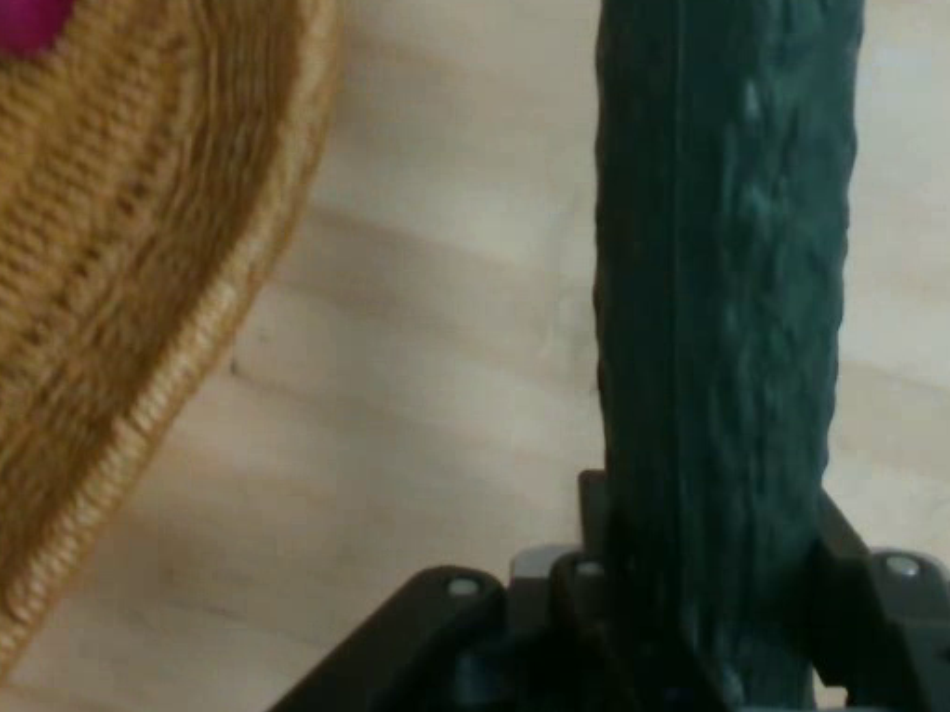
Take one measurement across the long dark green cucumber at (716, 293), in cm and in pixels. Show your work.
Physical span: about 3.1 cm
Opposite edges: (596, 292), (843, 295)
Span in the image = sqrt((843 - 596)^2 + (295 - 292)^2) = 247 px
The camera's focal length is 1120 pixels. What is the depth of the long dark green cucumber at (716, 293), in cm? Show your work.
Depth = focal length * physical span / span in the image = 1120 * 3.1 / 247 = 14.1 cm
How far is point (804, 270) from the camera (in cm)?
13.6
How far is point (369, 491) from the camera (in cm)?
29.6
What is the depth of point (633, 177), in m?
0.137
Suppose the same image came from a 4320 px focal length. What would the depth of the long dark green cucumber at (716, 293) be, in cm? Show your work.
Depth = focal length * physical span / span in the image = 4320 * 3.1 / 247 = 54.2 cm
